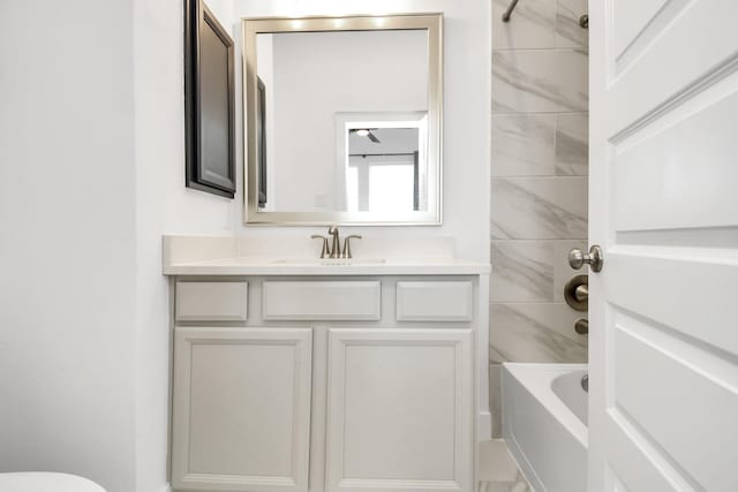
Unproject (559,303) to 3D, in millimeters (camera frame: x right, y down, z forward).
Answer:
(893, 270, 1965)

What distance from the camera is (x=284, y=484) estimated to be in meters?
1.41

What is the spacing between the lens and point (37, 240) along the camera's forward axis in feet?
4.12

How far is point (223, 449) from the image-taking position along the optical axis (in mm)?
1419

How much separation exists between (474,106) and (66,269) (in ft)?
5.71

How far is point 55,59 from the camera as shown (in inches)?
48.8

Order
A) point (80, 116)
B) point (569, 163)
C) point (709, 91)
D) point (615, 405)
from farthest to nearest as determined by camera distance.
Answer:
point (569, 163) > point (80, 116) > point (615, 405) > point (709, 91)

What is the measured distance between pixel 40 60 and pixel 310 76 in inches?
42.3

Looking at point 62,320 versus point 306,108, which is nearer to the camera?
point 62,320

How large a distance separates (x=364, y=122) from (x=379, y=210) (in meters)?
0.43

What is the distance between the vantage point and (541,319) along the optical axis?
1.97 metres

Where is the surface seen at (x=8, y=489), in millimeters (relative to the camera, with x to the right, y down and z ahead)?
(-774, 523, 902)

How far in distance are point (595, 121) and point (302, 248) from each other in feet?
4.57

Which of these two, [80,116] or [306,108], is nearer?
[80,116]

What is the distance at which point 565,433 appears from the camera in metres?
1.32

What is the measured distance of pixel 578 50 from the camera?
6.31 ft

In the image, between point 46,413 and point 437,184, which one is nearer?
point 46,413

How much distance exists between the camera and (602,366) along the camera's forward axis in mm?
895

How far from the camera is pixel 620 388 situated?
81cm

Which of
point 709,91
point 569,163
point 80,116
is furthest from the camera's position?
point 569,163

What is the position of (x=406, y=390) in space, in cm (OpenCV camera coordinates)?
(12, 48, 140)

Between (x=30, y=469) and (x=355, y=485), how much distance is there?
99 cm

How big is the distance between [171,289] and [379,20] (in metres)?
1.52
